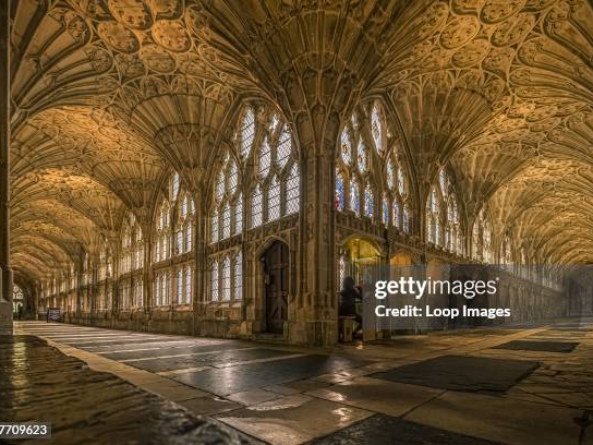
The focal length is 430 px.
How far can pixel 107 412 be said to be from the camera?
1221mm

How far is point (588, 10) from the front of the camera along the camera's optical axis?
46.4 ft

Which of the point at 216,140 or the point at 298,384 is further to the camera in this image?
the point at 216,140

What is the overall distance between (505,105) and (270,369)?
1815 cm

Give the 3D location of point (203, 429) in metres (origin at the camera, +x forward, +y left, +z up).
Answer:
(1.09, 0.23, -0.52)

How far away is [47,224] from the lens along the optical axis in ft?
135

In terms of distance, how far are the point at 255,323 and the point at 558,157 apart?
21402 mm

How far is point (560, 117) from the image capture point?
21.7m

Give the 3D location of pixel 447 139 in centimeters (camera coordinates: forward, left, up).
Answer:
(2131, -753, 416)

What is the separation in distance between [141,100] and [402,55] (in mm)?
11660

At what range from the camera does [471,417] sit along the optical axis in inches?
175

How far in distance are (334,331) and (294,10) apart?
10150 millimetres

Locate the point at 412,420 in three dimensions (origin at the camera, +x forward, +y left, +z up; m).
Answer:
(4.31, -1.17, -1.99)

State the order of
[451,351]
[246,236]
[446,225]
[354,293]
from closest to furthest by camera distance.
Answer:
[451,351] → [354,293] → [246,236] → [446,225]

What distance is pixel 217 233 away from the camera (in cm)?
2154

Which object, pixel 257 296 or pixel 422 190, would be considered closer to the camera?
pixel 257 296

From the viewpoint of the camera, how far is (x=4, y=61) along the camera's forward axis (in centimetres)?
653

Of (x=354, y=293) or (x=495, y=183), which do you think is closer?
(x=354, y=293)

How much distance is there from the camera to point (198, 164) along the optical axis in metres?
21.8

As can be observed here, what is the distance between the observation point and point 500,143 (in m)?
25.0

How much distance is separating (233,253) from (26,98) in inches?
397

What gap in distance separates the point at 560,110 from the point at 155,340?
21.5 m

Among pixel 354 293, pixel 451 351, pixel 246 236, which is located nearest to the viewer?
pixel 451 351
